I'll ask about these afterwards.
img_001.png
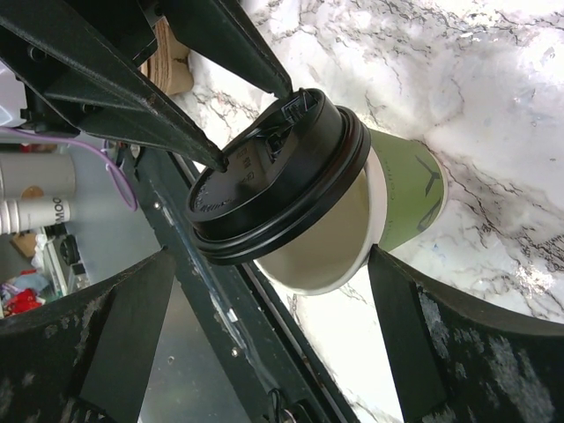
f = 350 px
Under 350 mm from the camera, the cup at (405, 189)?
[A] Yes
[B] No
A
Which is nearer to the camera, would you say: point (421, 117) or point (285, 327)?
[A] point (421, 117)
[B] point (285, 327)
A
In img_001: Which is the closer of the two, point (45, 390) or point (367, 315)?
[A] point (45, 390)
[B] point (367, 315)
A
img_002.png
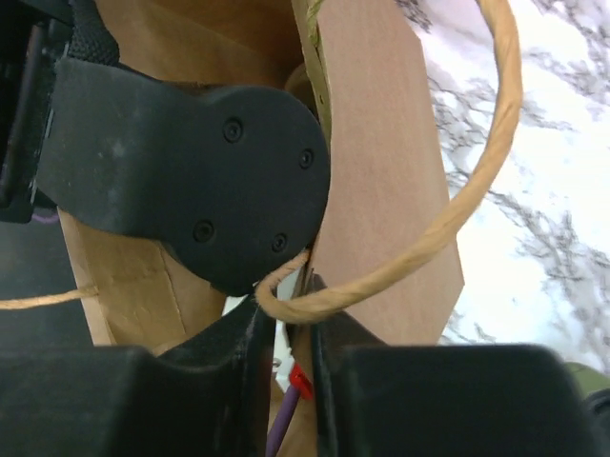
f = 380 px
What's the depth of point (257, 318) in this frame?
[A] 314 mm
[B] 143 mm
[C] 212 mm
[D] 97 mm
D
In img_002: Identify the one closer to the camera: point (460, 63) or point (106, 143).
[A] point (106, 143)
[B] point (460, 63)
A
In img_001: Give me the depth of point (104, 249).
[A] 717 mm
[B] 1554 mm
A
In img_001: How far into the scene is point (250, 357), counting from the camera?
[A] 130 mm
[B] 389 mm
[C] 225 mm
B
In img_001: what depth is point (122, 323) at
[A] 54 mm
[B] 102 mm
B
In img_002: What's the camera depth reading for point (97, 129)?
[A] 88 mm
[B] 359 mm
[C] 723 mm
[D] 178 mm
A
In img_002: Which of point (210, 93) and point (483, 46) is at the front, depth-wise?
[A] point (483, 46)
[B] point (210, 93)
B
